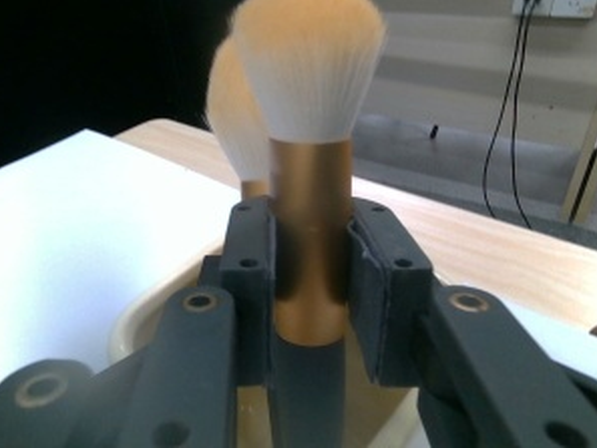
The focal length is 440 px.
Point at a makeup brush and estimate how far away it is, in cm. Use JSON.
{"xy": [232, 113], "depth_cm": 11.4}
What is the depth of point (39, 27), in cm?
113.9
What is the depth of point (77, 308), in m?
0.281
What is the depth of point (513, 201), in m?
1.402
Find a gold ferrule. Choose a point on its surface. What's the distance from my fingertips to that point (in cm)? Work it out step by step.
Where the fingertips would meet: pixel (303, 231), depth ≈ 11.2 cm
Gold ferrule: pixel (312, 167), depth ≈ 9.0 cm
Forward = object depth − fingertip depth = 9.0 − 11.2 = -2.2 cm
Right of the fingertips ≈ 0.0 cm
Down from the fingertips ≈ -1.4 cm
Total distance = √(forward² + right² + down²) = √((-2.2)² + 0.0² + (-1.4)²) = 2.6 cm
